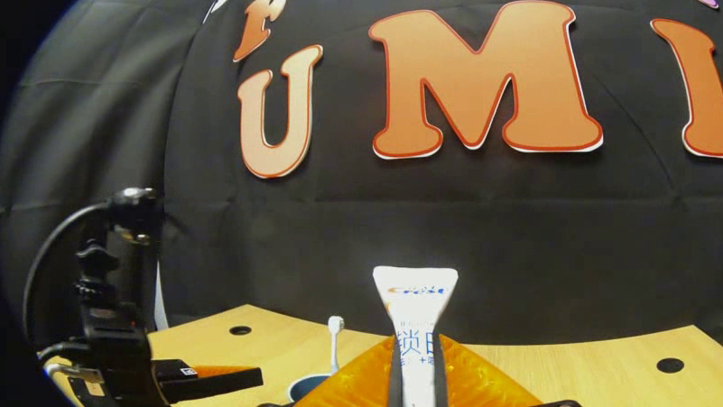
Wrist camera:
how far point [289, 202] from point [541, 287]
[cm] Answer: 49.3
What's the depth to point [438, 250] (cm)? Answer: 42.7
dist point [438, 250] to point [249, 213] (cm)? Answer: 45.5
